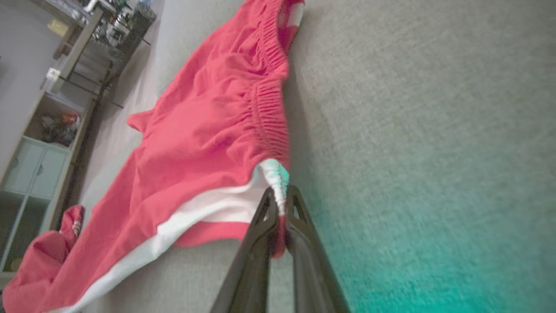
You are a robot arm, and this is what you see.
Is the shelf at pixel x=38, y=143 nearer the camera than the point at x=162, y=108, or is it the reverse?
The point at x=162, y=108
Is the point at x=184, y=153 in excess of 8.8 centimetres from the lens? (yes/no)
Yes
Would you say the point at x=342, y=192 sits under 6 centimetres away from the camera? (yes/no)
No
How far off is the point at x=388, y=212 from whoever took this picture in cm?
10.6 centimetres
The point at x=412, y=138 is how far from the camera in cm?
11.0 centimetres
